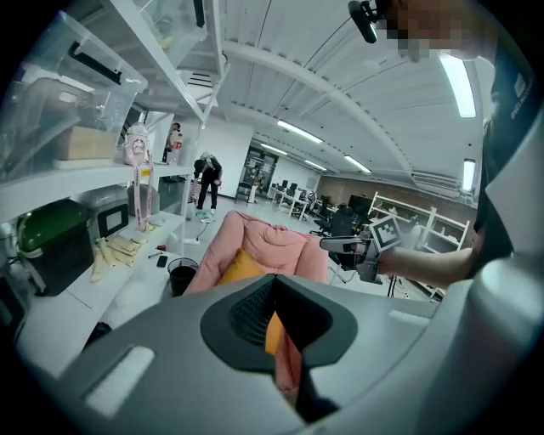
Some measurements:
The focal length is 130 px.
How far back from the lens is point 184,224?
Answer:
~1.03 m.
Compute the depth of point 234,207 in camera coordinates.
Answer:
~3.77 m.
Let me check the distance from point 246,177 to the seat at 273,242. Answer 'can't see it' if you can't see it.
Answer:
~4.71 m.
